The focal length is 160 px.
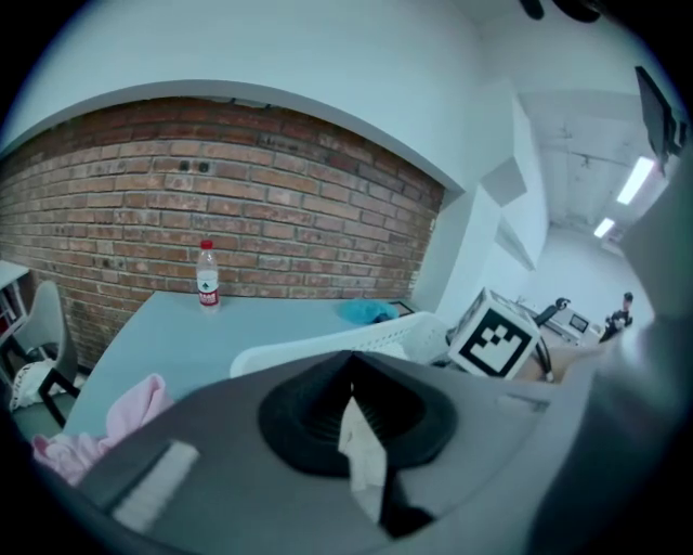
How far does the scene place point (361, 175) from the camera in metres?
0.583

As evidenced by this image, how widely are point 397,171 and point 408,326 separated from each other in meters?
0.651

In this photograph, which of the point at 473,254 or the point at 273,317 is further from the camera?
the point at 473,254

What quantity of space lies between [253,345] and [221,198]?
1.510ft

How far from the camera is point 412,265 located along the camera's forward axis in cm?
87.5

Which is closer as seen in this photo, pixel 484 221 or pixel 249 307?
pixel 249 307

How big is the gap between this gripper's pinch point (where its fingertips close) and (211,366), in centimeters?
40.1

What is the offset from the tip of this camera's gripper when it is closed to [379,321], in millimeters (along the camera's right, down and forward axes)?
(112, 138, 477)

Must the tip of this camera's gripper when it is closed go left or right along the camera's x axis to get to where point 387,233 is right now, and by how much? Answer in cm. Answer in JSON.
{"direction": "right", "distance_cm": 17.5}

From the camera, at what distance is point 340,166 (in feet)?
1.774

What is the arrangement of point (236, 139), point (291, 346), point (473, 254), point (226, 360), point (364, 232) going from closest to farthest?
point (291, 346)
point (226, 360)
point (236, 139)
point (364, 232)
point (473, 254)

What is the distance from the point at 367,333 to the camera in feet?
0.758

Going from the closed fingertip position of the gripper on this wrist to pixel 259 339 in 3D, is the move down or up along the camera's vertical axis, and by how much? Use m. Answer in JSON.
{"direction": "down", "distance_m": 0.142}

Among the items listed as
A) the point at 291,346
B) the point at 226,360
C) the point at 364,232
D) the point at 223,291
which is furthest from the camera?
the point at 364,232

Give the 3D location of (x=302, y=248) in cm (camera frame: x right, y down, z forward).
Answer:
(-16.9, -8.1, 59.8)

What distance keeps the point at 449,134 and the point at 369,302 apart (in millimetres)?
822

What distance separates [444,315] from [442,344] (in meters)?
0.712

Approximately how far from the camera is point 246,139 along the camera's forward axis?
38.4cm

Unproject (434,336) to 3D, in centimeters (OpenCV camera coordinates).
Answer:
(18.1, 13.8, 30.1)

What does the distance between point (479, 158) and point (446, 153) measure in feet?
0.803

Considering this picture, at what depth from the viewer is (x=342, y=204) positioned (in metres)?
0.599

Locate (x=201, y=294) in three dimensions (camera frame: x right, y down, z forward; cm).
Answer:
(-43.0, 7.1, 38.5)

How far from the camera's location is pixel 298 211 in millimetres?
543

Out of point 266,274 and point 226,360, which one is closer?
point 226,360

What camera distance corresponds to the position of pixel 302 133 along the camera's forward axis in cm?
44.7

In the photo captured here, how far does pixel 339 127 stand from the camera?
1.574 feet
